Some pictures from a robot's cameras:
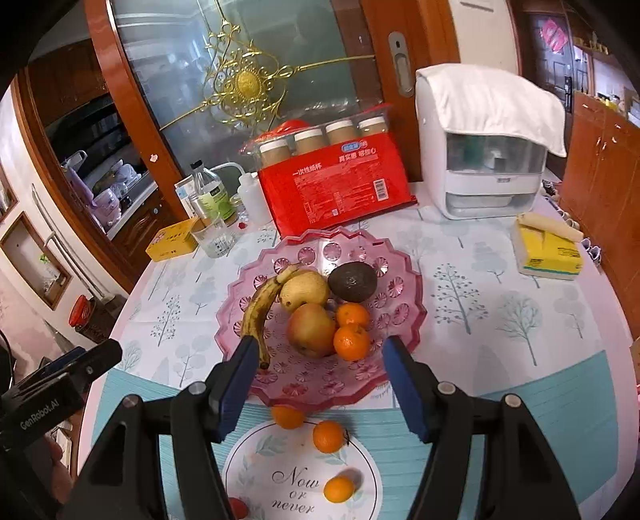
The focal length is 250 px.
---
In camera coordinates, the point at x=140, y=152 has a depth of 528 mm.
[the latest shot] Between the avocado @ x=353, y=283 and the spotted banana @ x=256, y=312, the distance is 133 mm.
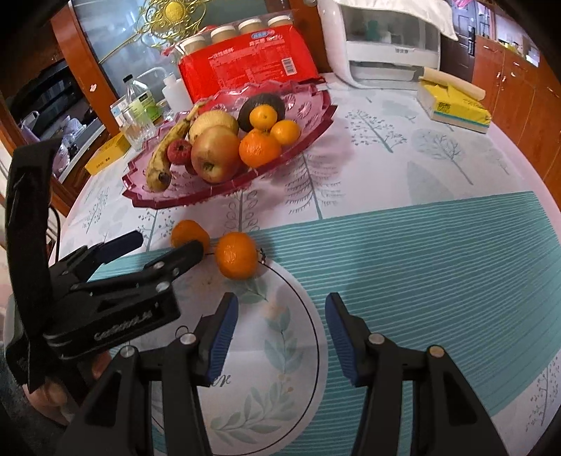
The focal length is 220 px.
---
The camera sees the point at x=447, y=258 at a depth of 151 mm.
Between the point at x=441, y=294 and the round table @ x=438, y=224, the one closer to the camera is the point at x=441, y=294.
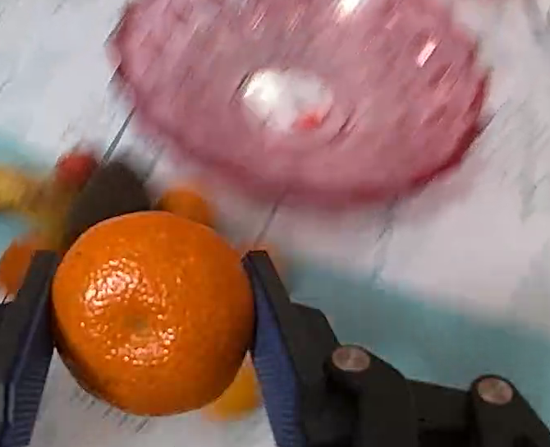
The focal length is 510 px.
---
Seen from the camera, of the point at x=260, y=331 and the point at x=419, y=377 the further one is the point at x=419, y=377.
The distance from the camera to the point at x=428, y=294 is 324 mm.
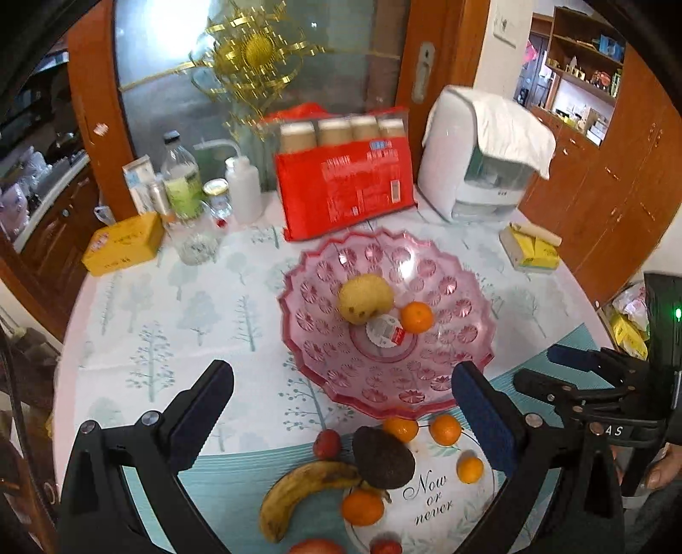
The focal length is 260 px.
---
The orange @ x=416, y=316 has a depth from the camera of 338 mm.
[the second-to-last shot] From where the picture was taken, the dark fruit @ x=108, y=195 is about 275 mm away.
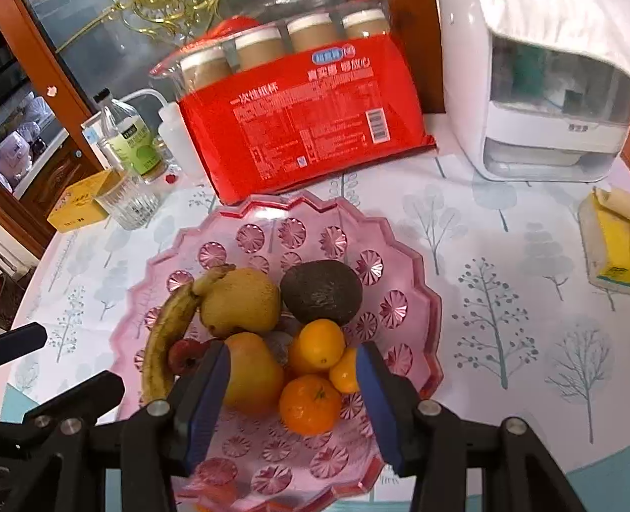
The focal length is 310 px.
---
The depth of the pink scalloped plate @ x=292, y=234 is 295 mm.
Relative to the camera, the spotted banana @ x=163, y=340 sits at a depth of 225 mm.
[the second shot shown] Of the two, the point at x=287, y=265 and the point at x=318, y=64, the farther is the point at x=318, y=64.
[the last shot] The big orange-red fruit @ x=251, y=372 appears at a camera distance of 199 mm.
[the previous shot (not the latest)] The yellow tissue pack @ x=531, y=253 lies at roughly 436 mm from the camera.
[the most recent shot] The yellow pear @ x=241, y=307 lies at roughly 235 mm from the camera.
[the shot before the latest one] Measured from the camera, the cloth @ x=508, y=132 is 348 mm away.
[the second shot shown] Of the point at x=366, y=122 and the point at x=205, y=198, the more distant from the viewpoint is the point at x=366, y=122.
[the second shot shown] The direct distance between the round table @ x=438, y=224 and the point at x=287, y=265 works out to 155 mm.
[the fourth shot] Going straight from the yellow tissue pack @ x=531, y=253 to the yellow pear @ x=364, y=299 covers 394 mm.
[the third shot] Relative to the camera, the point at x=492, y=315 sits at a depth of 320 mm.
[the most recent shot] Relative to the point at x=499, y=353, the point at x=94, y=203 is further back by 223 mm.
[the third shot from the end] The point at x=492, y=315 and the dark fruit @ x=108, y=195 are 262 mm apart.
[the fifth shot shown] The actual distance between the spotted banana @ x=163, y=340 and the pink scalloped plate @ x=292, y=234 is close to 153 mm.
